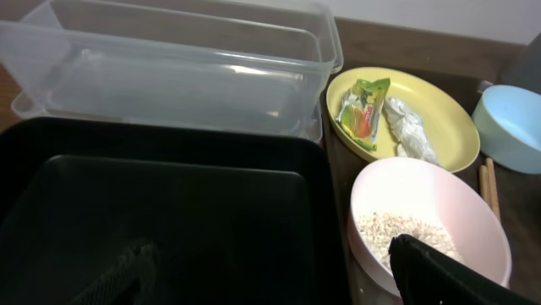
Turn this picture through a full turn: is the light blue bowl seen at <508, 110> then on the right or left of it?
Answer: right
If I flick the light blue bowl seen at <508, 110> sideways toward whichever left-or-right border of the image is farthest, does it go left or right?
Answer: left
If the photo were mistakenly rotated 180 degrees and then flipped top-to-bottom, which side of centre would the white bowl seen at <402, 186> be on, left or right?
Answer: left
